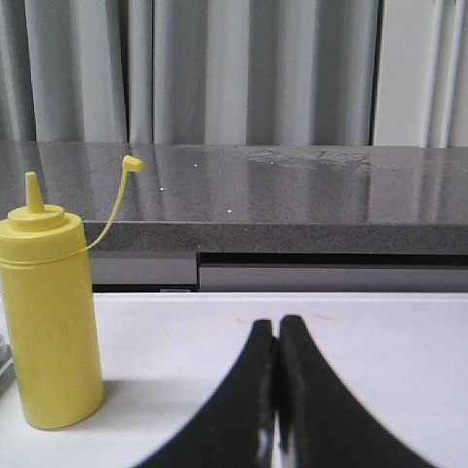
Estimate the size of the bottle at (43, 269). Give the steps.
Real span ~ 19.0 cm
Edge pixels: (27, 172), (69, 424)
Span in pixels = sqrt((69 - 27)**2 + (424 - 172)**2) = 255 px
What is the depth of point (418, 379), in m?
0.445
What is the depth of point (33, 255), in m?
0.317
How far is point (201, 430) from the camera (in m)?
0.069
